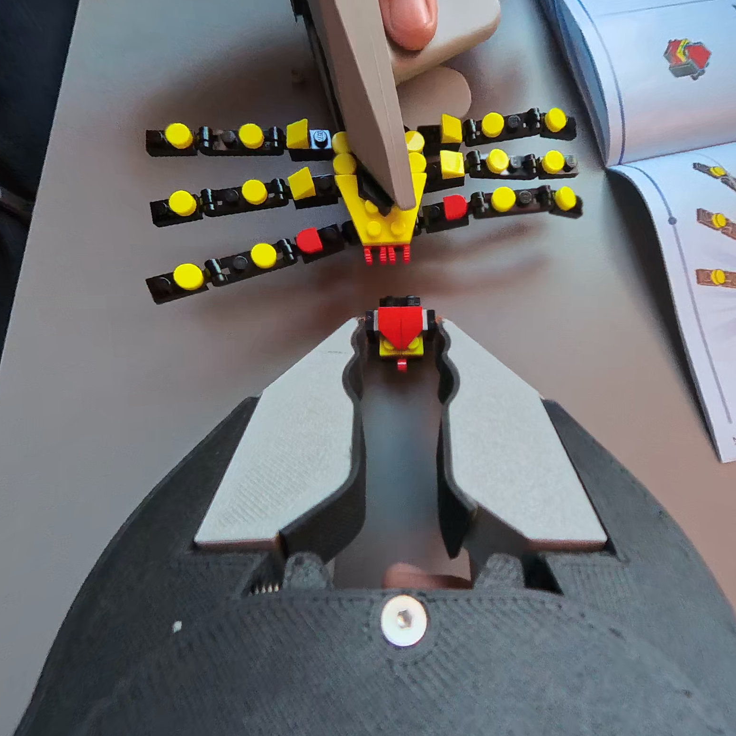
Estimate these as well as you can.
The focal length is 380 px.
Determine whether the grey table @ <95, 371> is positioned farther from the camera than the black spider model @ <380, 219>. Yes or no?
Yes.
Check whether the open instruction booklet @ <710, 199> lies at a greater depth than the point at <271, 712>. Yes or no?
Yes.
Taking depth into account, what's the distance between the black spider model @ <380, 219> and the grey table @ <95, 371>? Measure in m. Just the number.
0.133
closer one? the point at <731, 636> / the point at <733, 411>
point at <731, 636>
checking depth order, the point at <279, 100> or the point at <43, 548> nearer the camera?
point at <43, 548>
I need the actual distance from the point at <43, 548> to the open instruction booklet @ <710, 199>, not the on-screen one. Measure in m. Just the number.
0.287
distance camera the point at <108, 466>
Measure in m. Just the number.
0.159
Find the real distance, not the image one, between the point at <271, 712> and the point at <279, 100>. Measure in m. Just the number.
0.228
